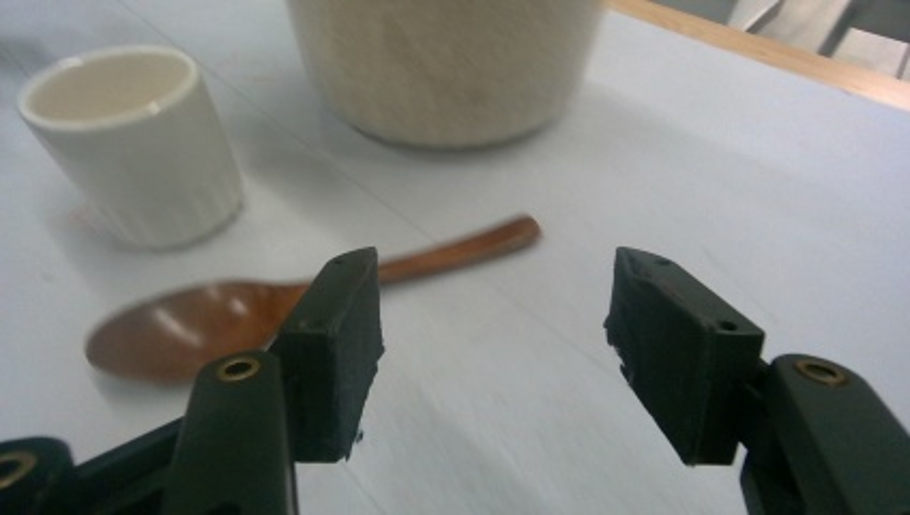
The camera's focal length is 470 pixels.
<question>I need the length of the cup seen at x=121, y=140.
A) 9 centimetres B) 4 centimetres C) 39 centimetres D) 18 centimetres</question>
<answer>A)</answer>
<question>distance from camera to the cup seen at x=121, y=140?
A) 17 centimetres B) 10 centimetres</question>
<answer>A)</answer>
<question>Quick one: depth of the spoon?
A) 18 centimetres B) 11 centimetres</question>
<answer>A)</answer>
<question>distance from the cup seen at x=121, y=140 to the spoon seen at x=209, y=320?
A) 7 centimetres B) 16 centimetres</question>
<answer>A)</answer>
